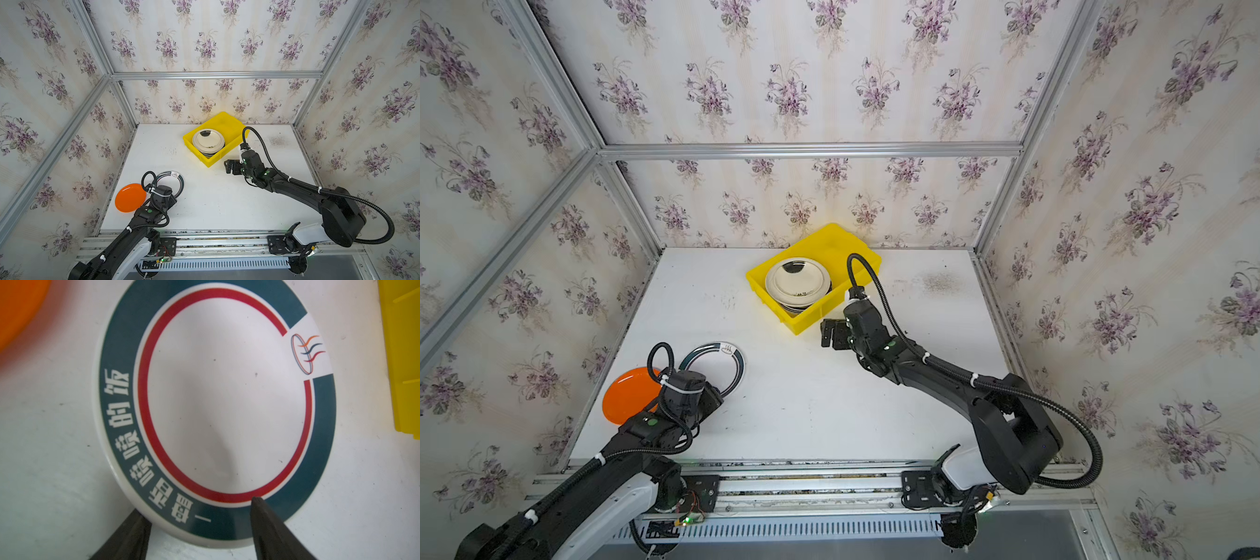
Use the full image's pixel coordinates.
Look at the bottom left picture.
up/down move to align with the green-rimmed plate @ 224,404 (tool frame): 2 inches up.
